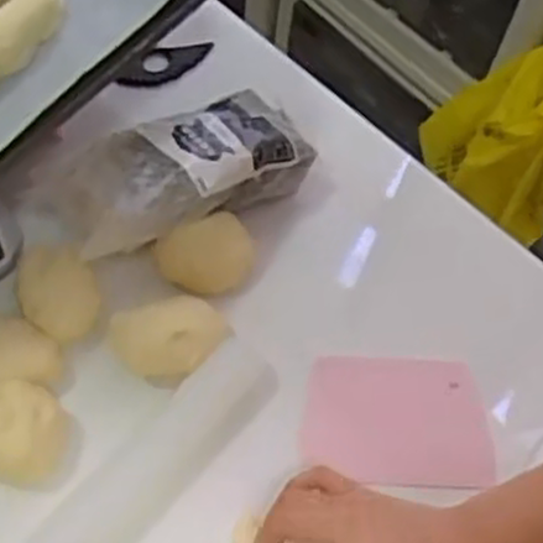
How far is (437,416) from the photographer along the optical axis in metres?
0.62

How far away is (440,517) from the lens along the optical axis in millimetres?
496

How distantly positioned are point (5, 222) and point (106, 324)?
98 millimetres

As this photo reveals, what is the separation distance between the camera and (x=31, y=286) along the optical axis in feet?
1.96

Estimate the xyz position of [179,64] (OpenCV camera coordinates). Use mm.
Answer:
(-76, -164, 749)

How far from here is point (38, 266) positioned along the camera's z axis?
60.4cm

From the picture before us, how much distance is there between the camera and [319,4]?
1.62 m

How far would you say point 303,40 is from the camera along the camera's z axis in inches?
66.15

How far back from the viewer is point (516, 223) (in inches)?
58.71

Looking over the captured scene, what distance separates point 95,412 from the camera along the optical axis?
0.59 meters

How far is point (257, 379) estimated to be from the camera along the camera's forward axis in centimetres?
61.2

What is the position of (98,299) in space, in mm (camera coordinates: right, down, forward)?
(-120, 20, 610)

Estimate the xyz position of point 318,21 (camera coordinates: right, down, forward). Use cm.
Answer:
(7.6, -42.7, 165.1)
